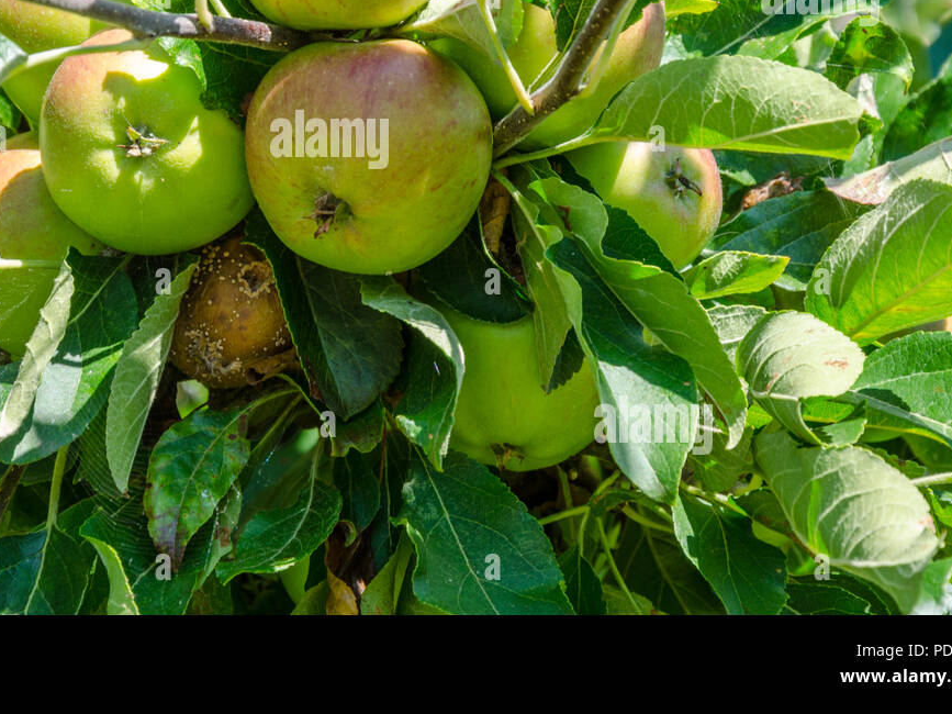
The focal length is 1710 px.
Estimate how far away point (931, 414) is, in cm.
54.5
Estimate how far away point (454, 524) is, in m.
0.529
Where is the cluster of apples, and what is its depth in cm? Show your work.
Position in the image: (313, 112)
Opposite edges: (6, 84), (713, 162)
Size in pixels = sqrt((713 - 6)^2 + (162 - 84)^2) = 711 px
True size ≈ 21.6 cm
Depth = focal length * true size / size in pixels = 1710 * 21.6 / 711 = 51.9 cm
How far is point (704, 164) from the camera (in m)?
0.554
